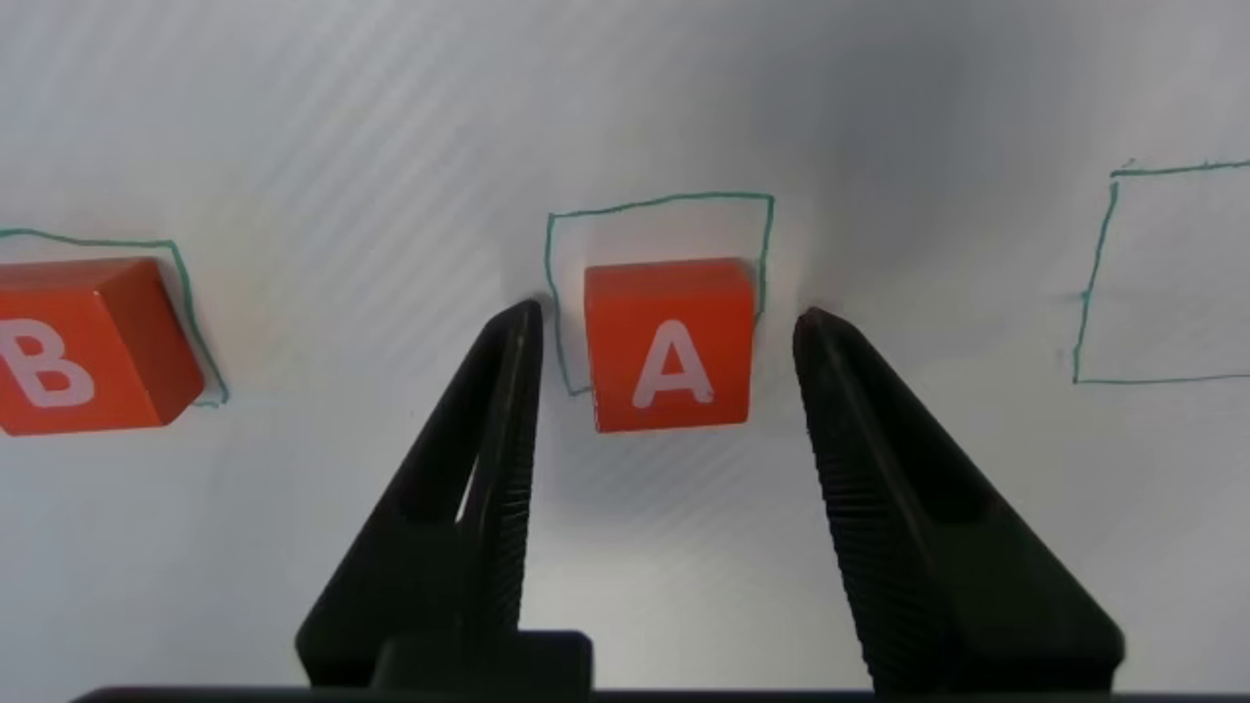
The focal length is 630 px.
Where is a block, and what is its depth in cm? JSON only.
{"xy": [98, 360], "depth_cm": 11.1}
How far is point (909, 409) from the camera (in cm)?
9.1
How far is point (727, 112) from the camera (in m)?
0.11
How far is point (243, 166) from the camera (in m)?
0.11
